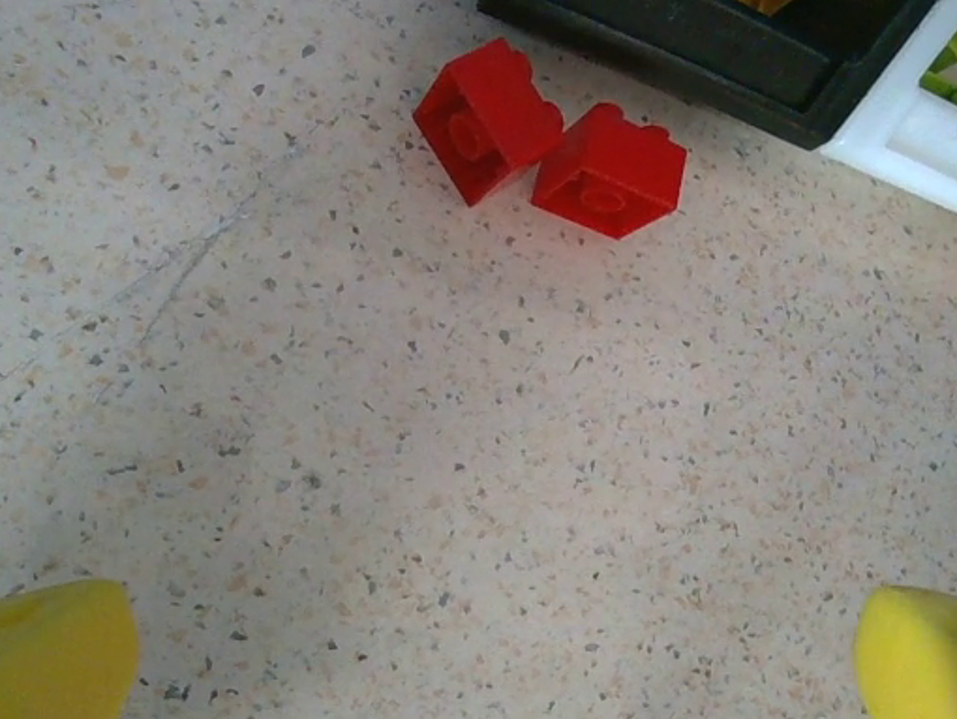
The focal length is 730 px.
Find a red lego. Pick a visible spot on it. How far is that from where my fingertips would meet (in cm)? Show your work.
Where the fingertips would meet: pixel (492, 622), depth ≈ 9.3 cm
Red lego: pixel (485, 119), depth ≈ 18.4 cm
Ahead = object depth − fingertip depth = 18.4 − 9.3 = 9.1 cm
Right of the fingertips ≈ -0.1 cm
Down from the fingertips ≈ -9.3 cm
Distance = √(ahead² + right² + down²) = √(9.1² + (-0.1)² + (-9.3)²) = 13.0 cm
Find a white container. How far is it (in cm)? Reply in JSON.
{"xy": [905, 137], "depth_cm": 23.2}
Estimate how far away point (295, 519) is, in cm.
18.4
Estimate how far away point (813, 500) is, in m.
0.246
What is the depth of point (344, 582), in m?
0.187
